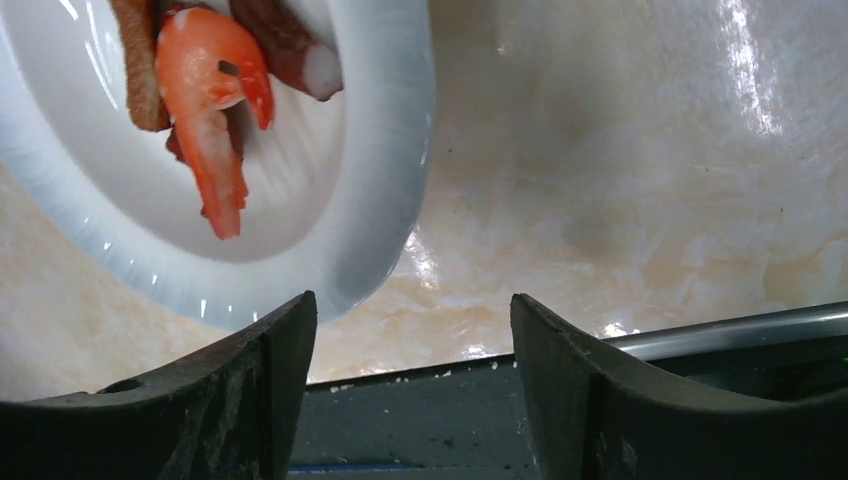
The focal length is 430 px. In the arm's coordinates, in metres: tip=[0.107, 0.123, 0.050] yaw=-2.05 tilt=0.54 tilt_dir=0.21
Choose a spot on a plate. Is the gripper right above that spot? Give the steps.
Plate: pixel (337, 165)
Going straight down, the gripper lands at: (448, 253)
Offset right in the image ~ -0.031 m
Offset up in the image ~ 0.042 m
Image right, in the arm's axes = (cos(yaw), sin(yaw)) = (cos(-2.05), sin(-2.05)) = (-0.461, -0.887)
Image up, in the arm's axes = (-sin(yaw), cos(yaw)) = (0.887, -0.461)
Move = offset right * image right + offset up * image up = -0.031 * (-0.461, -0.887) + 0.042 * (0.887, -0.461) = (0.052, 0.008) m
Target = tip + move = (0.107, 0.123) + (0.052, 0.008) = (0.159, 0.131) m
Length of the move = sqrt(0.052**2 + 0.008**2) = 0.053 m
Lined up (within 0.02 m)? 0.053 >= 0.02, so no
